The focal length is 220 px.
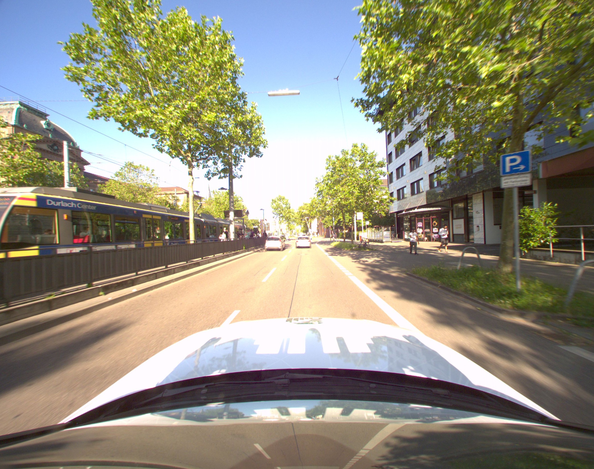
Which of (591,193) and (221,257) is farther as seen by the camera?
(591,193)

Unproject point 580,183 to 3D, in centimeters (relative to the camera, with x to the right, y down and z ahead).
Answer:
(2245, -393, 1785)

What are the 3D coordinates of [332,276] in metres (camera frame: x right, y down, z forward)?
(1.12, 1.56, 8.04)

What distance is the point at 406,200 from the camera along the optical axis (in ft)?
96.0

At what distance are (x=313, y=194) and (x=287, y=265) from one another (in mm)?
20666

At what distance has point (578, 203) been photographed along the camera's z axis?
17807 millimetres

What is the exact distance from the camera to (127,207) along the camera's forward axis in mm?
11259

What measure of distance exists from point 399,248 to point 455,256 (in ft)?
24.0

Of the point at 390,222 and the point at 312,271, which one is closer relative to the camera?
the point at 312,271

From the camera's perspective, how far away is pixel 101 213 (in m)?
9.57

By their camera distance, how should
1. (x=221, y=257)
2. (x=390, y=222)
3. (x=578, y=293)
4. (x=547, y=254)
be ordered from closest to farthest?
1. (x=578, y=293)
2. (x=547, y=254)
3. (x=221, y=257)
4. (x=390, y=222)

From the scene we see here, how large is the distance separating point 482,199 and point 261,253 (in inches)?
744

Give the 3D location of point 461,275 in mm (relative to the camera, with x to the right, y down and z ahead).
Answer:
(4162, 1091, 5758)

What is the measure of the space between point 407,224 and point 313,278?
24586 mm

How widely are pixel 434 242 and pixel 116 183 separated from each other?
42952 millimetres

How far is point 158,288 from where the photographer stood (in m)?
6.56

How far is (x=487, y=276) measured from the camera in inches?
220

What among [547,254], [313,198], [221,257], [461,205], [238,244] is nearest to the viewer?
[547,254]

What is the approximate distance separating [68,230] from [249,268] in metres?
6.83

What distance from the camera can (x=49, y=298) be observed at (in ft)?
14.2

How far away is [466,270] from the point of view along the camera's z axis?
573cm

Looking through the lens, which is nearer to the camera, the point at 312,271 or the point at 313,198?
the point at 312,271

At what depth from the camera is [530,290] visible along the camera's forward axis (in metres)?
4.87
